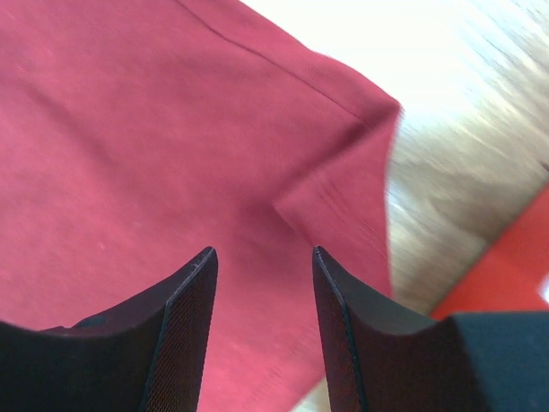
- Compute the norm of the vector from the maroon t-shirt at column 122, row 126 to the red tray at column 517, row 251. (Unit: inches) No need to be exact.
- 8 inches
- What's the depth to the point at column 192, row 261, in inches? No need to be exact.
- 5 inches
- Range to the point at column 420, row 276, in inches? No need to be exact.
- 8 inches
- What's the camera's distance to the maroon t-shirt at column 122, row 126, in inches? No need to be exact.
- 6 inches
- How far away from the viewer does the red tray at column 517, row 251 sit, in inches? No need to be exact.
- 7 inches
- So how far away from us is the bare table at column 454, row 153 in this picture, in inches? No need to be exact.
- 7 inches
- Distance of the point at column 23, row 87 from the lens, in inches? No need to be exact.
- 6 inches
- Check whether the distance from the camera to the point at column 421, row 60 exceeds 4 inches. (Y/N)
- Y
